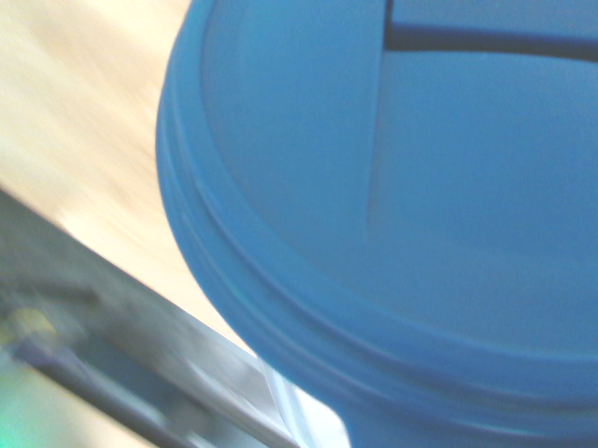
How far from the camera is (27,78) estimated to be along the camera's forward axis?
1.438 ft

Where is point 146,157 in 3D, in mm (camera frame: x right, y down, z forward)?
(-117, -47, 434)

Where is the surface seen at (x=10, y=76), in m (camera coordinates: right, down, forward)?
(-0.222, -0.110, 0.438)

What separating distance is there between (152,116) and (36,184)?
100mm

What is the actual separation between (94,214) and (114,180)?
0.095 feet

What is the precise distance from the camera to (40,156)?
0.432 metres

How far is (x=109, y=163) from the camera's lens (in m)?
0.432

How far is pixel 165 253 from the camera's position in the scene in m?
0.425

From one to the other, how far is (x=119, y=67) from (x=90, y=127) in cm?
5.2

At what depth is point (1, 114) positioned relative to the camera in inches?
17.11

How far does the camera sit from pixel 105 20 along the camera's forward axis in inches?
17.53

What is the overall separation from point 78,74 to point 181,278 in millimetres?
177

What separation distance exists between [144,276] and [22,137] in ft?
0.463

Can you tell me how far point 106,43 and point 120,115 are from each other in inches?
2.30

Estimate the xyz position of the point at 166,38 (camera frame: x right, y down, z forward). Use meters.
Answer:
(-0.104, -0.141, 0.445)

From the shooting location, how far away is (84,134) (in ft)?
1.423

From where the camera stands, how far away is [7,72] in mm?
438

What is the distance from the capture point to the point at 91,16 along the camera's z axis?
44.6 cm
